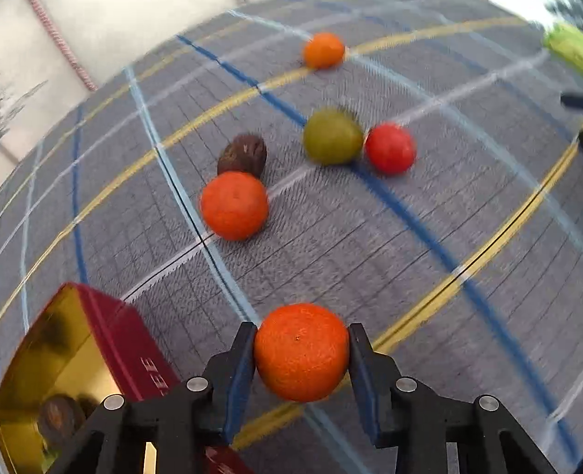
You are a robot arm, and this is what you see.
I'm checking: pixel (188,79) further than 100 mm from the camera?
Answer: Yes.
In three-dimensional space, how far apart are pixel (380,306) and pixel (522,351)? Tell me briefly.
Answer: It's about 86 mm.
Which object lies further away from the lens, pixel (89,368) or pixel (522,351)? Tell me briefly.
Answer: Pixel (89,368), it's more distant.
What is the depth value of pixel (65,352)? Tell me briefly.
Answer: I'd estimate 136 mm.
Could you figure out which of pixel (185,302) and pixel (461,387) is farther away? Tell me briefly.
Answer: pixel (185,302)
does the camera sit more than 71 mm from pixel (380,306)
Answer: Yes.
